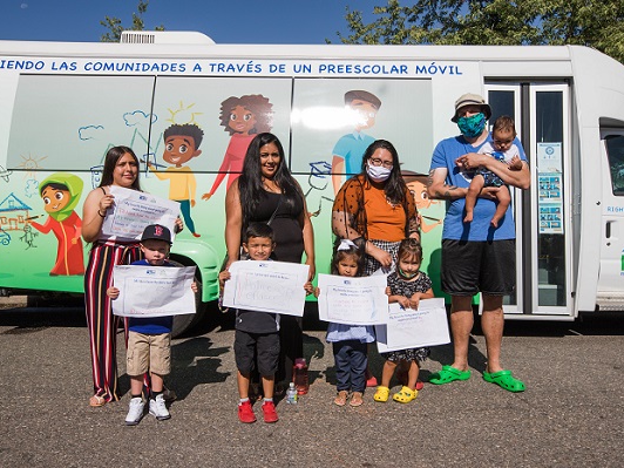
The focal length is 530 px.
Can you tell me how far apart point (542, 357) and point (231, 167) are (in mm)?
3590

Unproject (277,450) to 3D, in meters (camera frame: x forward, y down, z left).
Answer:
(3.05, 1.24, 0.20)

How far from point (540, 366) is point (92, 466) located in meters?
3.68

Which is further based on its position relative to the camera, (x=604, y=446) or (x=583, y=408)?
(x=583, y=408)

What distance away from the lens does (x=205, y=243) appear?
5572 mm

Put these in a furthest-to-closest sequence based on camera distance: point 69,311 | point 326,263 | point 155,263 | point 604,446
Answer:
point 69,311 > point 326,263 > point 155,263 > point 604,446

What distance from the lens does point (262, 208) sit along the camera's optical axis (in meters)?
3.73

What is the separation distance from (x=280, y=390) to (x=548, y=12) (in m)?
11.6

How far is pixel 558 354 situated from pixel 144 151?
464cm

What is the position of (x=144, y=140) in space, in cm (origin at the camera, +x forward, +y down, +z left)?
(563, -98, 175)

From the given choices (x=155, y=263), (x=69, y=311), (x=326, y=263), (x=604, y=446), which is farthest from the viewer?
(x=69, y=311)

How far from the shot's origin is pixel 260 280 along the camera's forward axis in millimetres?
3515

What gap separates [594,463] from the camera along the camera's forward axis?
2.85 m

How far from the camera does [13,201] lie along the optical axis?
561 centimetres

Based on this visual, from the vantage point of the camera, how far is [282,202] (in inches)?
148

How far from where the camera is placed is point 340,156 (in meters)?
5.51

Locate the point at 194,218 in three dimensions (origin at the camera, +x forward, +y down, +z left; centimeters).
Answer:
(557, -16, 122)

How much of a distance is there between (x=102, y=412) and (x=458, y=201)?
118 inches

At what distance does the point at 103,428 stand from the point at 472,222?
116 inches

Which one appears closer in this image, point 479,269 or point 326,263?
point 479,269

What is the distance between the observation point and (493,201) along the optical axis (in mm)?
4069

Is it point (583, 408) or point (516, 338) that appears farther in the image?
point (516, 338)

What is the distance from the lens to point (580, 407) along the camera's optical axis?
12.1 ft
